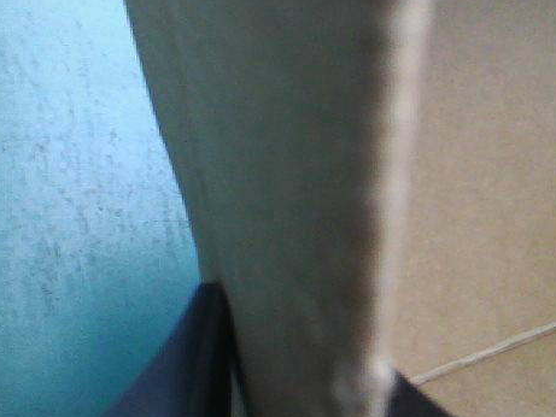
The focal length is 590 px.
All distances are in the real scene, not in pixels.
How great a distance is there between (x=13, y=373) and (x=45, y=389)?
0.054ft

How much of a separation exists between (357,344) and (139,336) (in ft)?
0.770

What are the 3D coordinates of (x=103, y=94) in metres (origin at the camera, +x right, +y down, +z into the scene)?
(-0.101, -0.066, 0.340)

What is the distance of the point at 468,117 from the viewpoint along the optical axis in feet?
0.620

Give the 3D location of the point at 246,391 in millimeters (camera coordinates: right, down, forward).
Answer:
(-6, 32, 107)

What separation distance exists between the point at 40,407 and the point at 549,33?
264 millimetres

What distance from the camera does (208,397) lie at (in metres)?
0.079

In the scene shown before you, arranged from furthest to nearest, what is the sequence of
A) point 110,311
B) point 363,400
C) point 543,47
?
point 110,311
point 543,47
point 363,400

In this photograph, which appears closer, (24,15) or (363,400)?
(363,400)

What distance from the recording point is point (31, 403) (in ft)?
0.930

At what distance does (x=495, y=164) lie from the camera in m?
0.197

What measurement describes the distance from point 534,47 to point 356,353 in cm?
14.0

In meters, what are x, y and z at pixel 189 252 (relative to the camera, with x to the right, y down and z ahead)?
(-0.049, 0.024, 0.331)

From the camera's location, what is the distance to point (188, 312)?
0.341ft

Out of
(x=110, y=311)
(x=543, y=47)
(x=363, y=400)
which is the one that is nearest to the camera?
(x=363, y=400)

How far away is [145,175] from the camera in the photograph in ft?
1.100

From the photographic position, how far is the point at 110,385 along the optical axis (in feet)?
0.977

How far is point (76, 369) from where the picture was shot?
0.294m

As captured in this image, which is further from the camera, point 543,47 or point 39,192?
point 39,192

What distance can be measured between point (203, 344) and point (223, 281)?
0.058 feet

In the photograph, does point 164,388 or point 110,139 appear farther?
point 110,139

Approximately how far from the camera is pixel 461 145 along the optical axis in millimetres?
191
